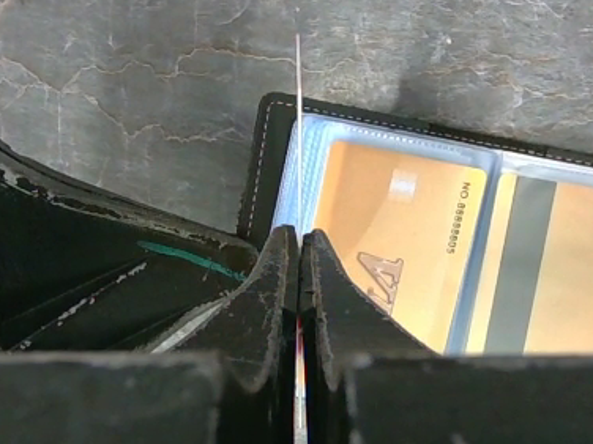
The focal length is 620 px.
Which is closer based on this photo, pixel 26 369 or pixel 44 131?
pixel 26 369

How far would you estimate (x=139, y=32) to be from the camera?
25.1 centimetres

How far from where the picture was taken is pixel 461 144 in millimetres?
206

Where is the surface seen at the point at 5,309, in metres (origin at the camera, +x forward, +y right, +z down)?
(0.160, -0.074, 0.022)

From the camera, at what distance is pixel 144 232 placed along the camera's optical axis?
0.175m

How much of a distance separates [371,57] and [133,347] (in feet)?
0.424

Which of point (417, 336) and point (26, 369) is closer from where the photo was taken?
point (26, 369)

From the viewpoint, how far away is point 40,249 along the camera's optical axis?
160 mm

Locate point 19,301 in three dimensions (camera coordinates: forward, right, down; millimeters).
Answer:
(162, -71, 20)

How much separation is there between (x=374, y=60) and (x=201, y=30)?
72mm

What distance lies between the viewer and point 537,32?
0.677 feet

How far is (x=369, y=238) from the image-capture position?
210mm

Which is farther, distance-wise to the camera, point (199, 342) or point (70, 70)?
point (70, 70)

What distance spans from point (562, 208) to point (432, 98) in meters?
0.058

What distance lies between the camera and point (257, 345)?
0.084 m

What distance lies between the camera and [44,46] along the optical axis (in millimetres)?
265

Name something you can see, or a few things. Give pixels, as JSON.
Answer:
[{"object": "black card holder", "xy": [267, 162]}]

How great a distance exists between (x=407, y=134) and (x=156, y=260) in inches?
3.58
